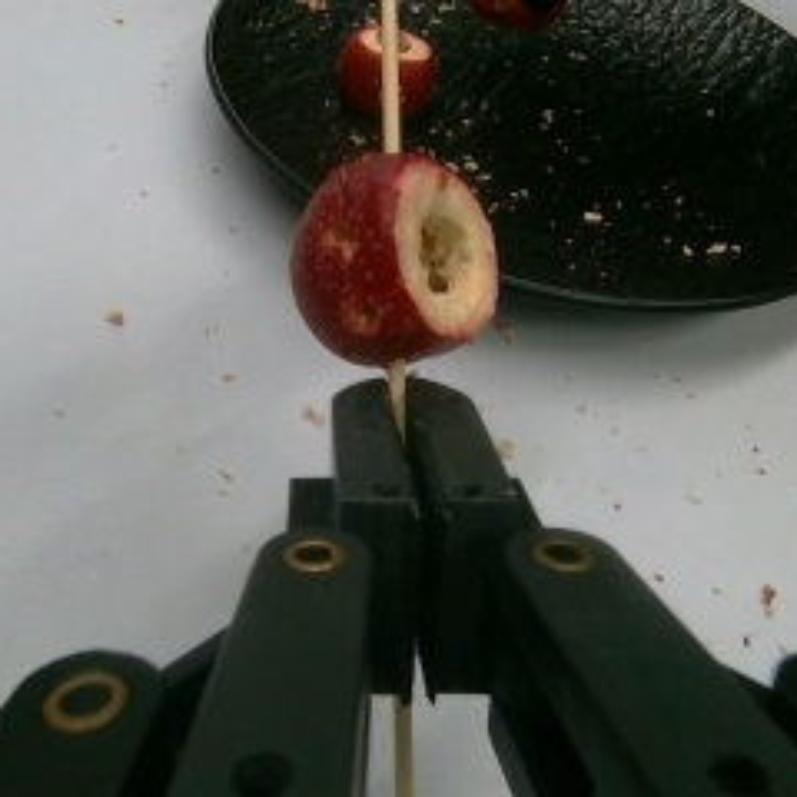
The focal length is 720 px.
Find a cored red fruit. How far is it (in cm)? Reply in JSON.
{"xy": [390, 257], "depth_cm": 7.8}
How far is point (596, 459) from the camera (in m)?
0.16
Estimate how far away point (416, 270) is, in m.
0.08
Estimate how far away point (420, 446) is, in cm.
8.8
